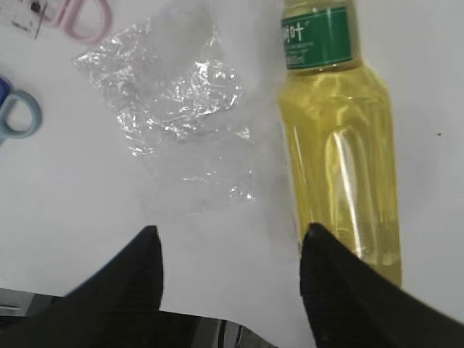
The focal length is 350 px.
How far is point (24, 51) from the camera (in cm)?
24.1
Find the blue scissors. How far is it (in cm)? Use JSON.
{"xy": [9, 97], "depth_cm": 24.5}
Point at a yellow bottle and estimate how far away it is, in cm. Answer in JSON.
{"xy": [334, 101], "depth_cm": 18.5}
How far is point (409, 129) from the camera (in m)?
0.244
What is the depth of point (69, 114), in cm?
25.4
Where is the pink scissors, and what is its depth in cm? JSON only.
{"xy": [65, 17], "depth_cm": 22.9}
